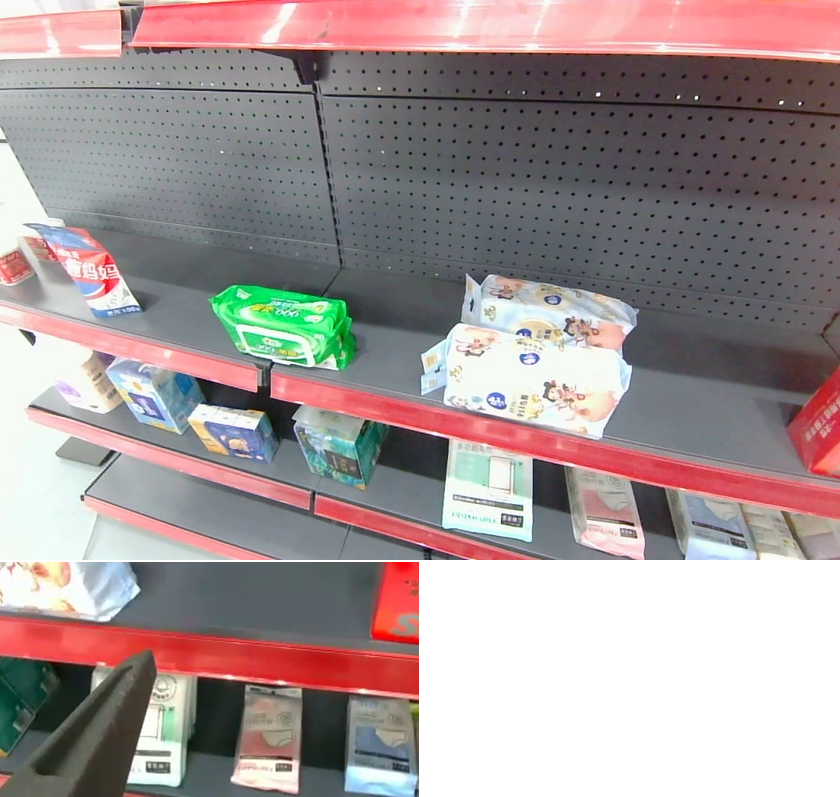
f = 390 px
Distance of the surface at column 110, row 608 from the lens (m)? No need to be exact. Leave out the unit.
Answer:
0.37
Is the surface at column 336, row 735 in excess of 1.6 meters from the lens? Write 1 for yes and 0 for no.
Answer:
0
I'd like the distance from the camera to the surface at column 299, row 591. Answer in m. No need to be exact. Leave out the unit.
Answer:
0.37
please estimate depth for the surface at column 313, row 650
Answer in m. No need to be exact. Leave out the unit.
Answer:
0.31
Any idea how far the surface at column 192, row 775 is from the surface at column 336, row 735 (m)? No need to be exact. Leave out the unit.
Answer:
0.28
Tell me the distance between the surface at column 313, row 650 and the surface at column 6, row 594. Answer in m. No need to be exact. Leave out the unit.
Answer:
0.27
